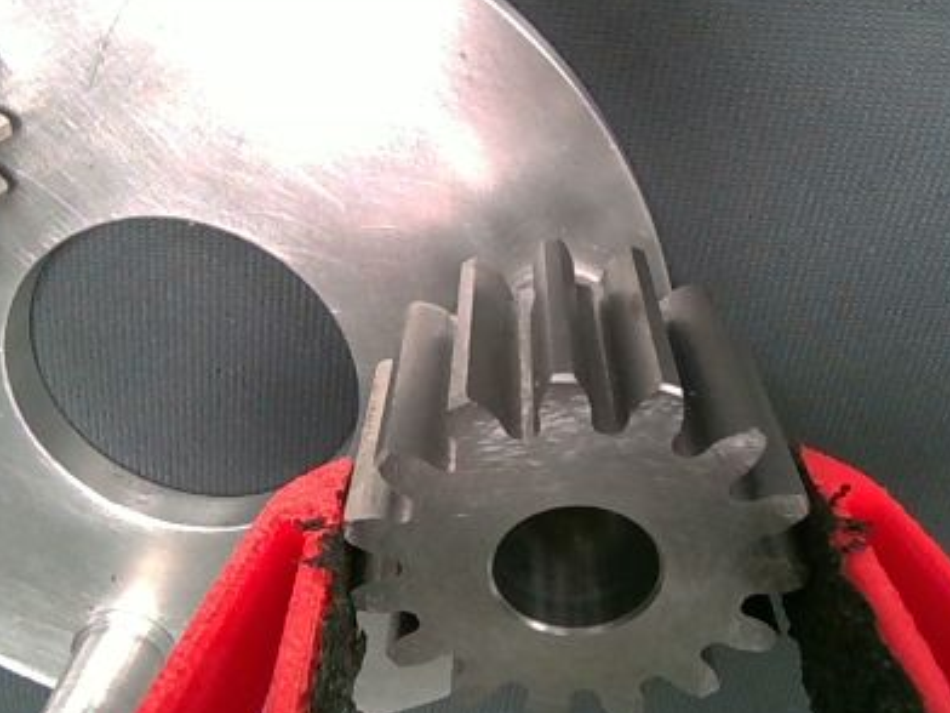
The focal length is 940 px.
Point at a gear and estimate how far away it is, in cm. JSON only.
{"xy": [577, 495], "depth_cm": 7.8}
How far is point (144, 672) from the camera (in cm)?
14.4
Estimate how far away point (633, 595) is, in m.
0.085
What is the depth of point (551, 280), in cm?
9.1
